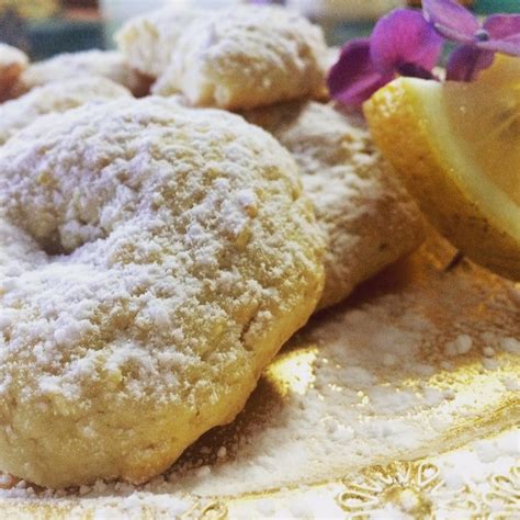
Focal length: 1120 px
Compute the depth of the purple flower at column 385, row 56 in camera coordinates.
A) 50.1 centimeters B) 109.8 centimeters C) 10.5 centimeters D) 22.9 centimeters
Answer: D) 22.9 centimeters
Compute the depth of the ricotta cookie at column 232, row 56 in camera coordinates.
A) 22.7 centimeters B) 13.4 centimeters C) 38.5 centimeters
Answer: A) 22.7 centimeters
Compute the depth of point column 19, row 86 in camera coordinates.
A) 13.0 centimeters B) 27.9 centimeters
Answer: B) 27.9 centimeters
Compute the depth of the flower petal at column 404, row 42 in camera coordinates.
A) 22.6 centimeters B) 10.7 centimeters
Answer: A) 22.6 centimeters
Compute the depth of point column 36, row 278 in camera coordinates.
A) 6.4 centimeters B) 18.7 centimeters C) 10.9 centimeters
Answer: B) 18.7 centimeters
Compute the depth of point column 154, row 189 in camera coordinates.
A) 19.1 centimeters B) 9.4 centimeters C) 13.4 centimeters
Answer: A) 19.1 centimeters
